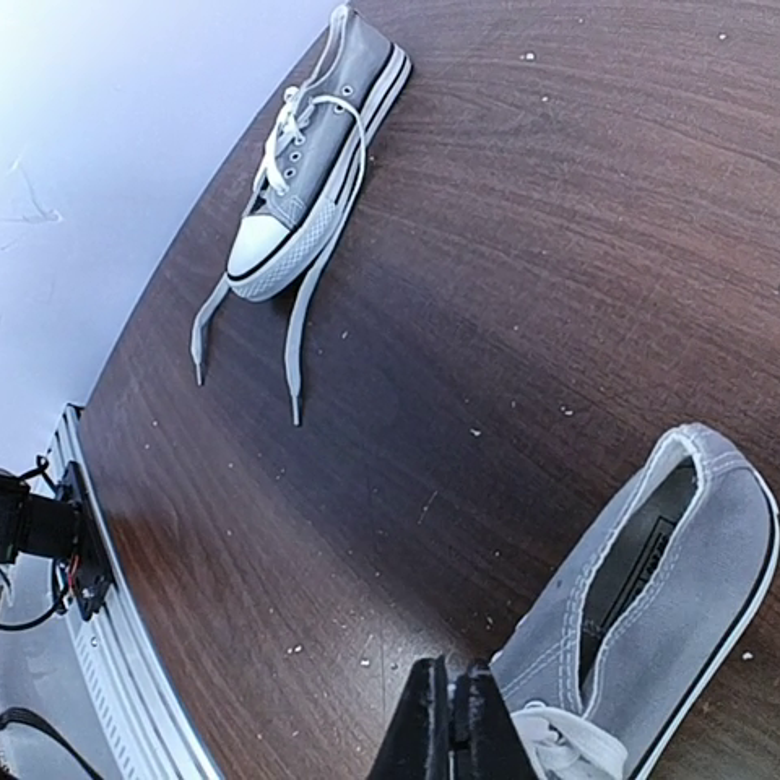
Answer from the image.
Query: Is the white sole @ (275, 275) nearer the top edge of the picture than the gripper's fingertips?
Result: Yes
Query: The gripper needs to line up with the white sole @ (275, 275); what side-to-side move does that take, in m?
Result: Left by 0.120 metres
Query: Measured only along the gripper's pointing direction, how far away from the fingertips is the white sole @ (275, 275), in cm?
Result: Approximately 30.5 centimetres
